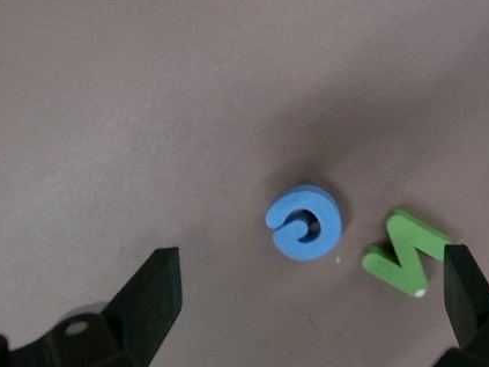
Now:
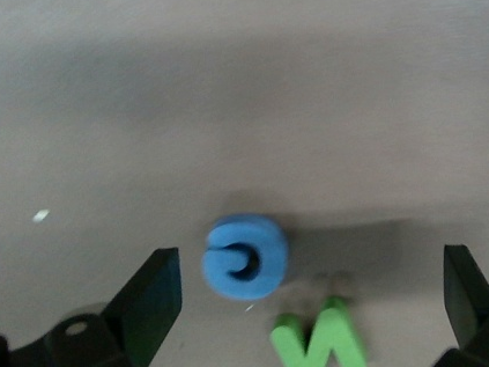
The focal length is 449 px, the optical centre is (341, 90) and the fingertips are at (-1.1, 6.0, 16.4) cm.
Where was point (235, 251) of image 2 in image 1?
[294, 221]
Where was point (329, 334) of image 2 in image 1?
[405, 237]
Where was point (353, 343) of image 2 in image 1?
[428, 233]
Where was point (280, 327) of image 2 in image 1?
[365, 256]
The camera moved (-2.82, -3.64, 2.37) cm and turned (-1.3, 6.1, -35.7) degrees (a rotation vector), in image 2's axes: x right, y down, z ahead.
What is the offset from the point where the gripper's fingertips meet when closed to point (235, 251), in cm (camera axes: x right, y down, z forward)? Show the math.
Match in image 1: (294, 221)
Lens distortion: small
With the camera's turn undone = (294, 221) rotated by (1.3, -6.1, 35.7) degrees = (182, 146)
Shift in y = 146 - 251 = -105 px
Pixels from centre = 146 - 90 = 56 px
Depth = (focal length * move down - pixels from centre * move ahead) / shift = (449 * (-3.64) - 56 * 2.37) / (-105) = (-1634.36 - 132.72) / (-105) = -1767.08 / (-105) = 16.8 cm
Right of the camera = (x - centre x) * depth / focal length = (235 - 341) * 16.8 / 449 = -4.0 cm
Down from the camera = (y - centre y) * depth / focal length = (251 - 90) * 16.8 / 449 = 6.0 cm
From the fingertips = (right, down, depth) - fingertips = (-4.0, 6.0, 16.8) - (-1.1, 6.0, 16.4) = (-2.9, 0.0, 0.4) cm
Between the fingers? maybe
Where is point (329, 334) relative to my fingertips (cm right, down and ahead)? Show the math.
Match in image 1: (405, 237)
Lens distortion: small
With the camera's turn undone = (405, 237) rotated by (1.3, -6.1, 35.7) degrees = (266, 222)
Shift in y = 222 - 334 = -112 px
Pixels from centre = 222 - 90 = 132 px
Depth = (focal length * move down - pixels from centre * move ahead) / shift = (449 * (-3.64) - 132 * 2.37) / (-112) = (-1634.36 - 312.84) / (-112) = -1947.2 / (-112) = 17.4 cm
Right of the camera = (x - centre x) * depth / focal length = (329 - 341) * 17.4 / 449 = -0.5 cm
Down from the camera = (y - centre y) * depth / focal length = (334 - 90) * 17.4 / 449 = 9.5 cm
From the fingertips = (right, down, depth) - fingertips = (-0.5, 9.5, 17.4) - (-1.1, 6.0, 16.4) = (0.6, 3.5, 1.0) cm
Between the fingers? no
